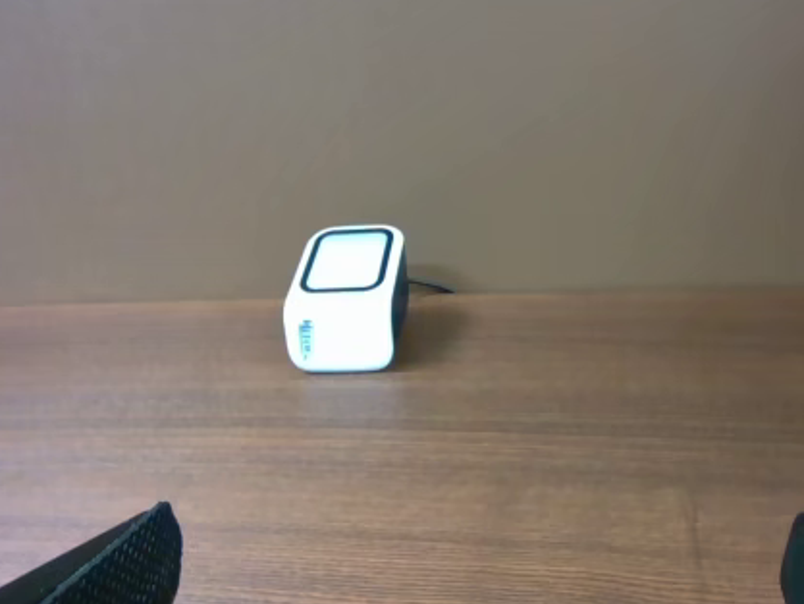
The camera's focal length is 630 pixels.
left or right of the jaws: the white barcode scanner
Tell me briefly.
From the hand's current position, the white barcode scanner is to the left.
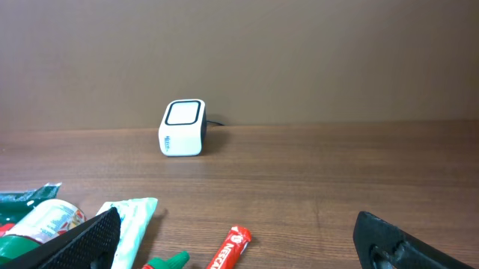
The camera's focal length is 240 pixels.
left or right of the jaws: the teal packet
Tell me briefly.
From the hand's current position, the teal packet is to the left.
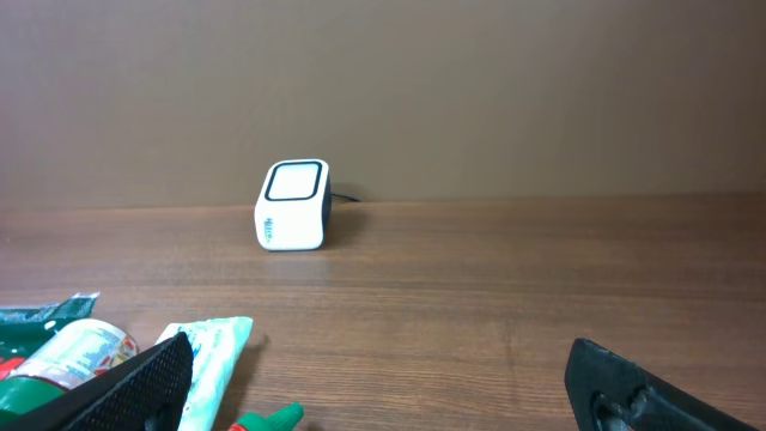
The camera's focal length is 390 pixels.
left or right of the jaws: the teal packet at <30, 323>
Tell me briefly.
From the hand's current position, the teal packet at <30, 323> is to the left.
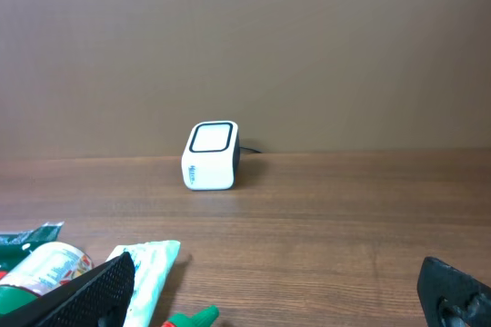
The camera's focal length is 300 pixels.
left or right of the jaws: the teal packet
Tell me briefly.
From the hand's current position, the teal packet is to the left.
